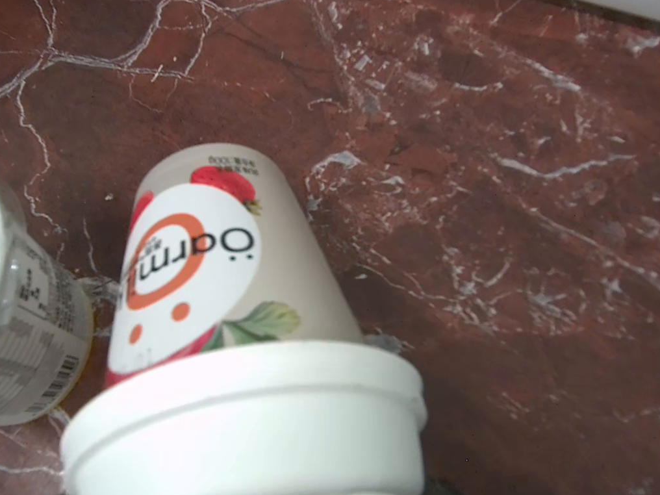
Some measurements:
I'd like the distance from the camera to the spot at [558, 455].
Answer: Approximately 0.123 meters
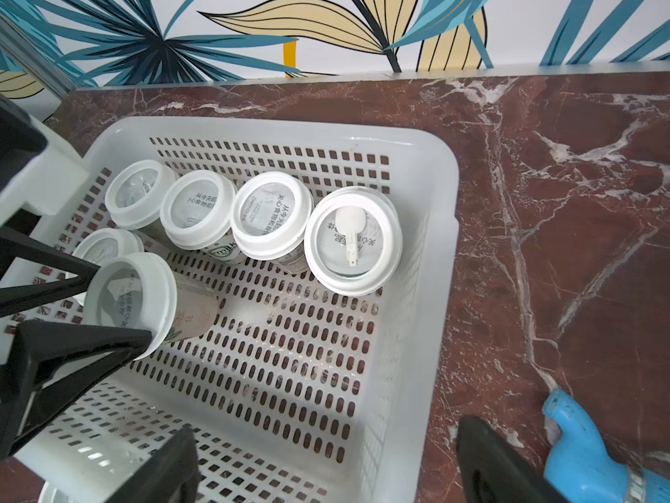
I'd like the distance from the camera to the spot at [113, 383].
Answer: Approximately 0.302 meters
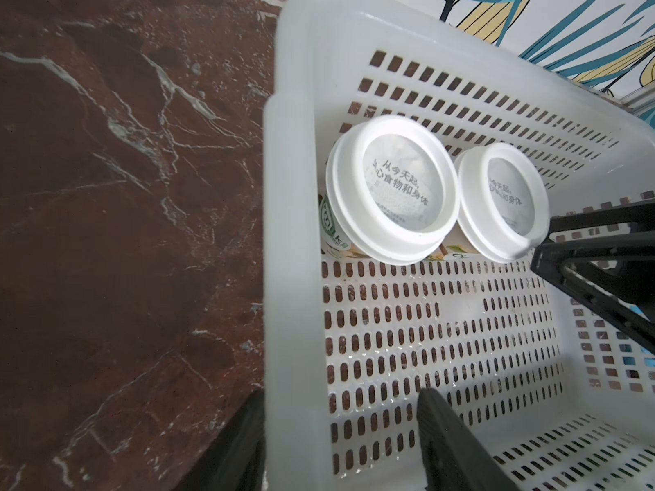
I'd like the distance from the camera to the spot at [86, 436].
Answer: Approximately 0.137 meters
